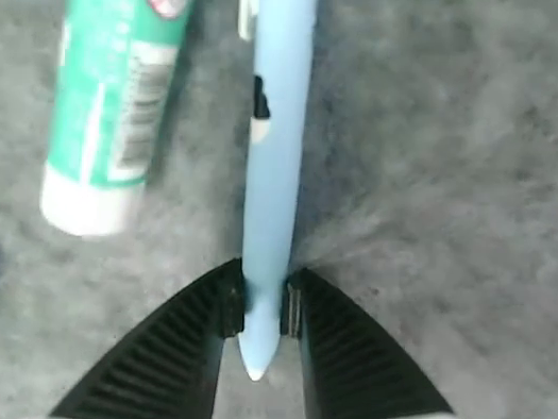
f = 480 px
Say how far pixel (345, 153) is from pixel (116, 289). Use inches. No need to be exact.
The Euclidean distance from pixel (345, 153) to pixel (116, 289) measures 3 in.
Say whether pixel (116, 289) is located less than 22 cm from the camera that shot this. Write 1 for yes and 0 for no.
1
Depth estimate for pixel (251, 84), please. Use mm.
Seen from the camera, pixel (251, 84) lies at a depth of 103 mm.
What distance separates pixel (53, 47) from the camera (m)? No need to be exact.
From the lens, pixel (53, 47) is about 0.10 m away.
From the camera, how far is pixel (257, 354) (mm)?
The camera is separated from pixel (257, 354) by 127 mm.
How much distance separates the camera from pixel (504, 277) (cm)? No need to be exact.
Along the camera's viewing axis, pixel (504, 277) is 12 cm out.
